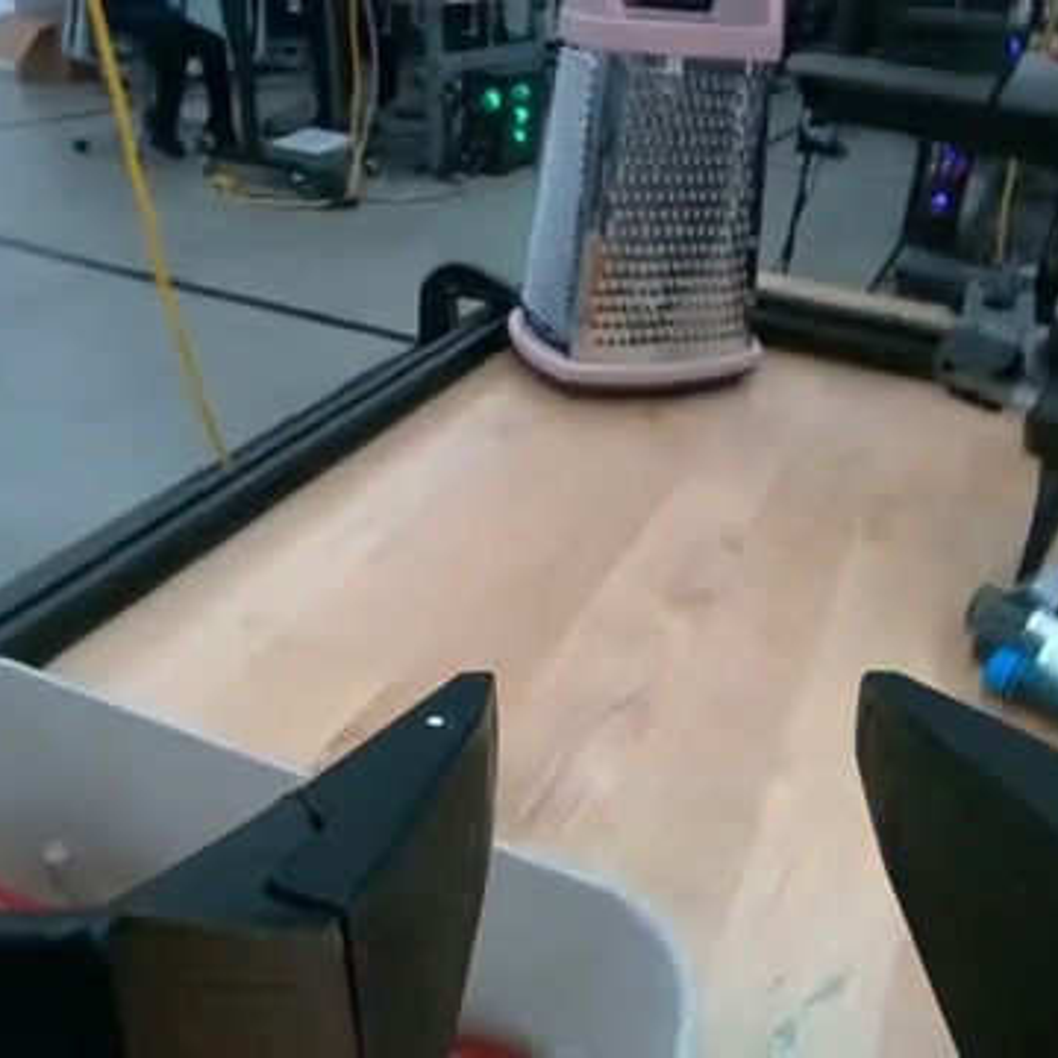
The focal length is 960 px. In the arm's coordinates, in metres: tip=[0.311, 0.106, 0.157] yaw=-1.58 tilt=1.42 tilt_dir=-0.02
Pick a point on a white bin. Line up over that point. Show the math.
White bin: pixel (80, 733)
Going straight down, the gripper lands: below the image
Offset right in the image ≈ -0.124 m
Offset up in the image ≈ 0.086 m
Image right, in the arm's axes = (cos(yaw), sin(yaw)) = (cos(-1.58), sin(-1.58)) = (-0.009, -1.000)
Image up, in the arm's axes = (-sin(yaw), cos(yaw)) = (1.000, -0.009)
Move = offset right * image right + offset up * image up = -0.124 * (-0.009, -1.000) + 0.086 * (1.000, -0.009) = (0.087, 0.123) m
New position = tip + move = (0.311, 0.106) + (0.087, 0.123) = (0.398, 0.229) m
Distance to move = sqrt(0.087^2 + 0.123^2) = 0.151 m
Lined up already (within 0.02 m)? 0.151 >= 0.02, so no
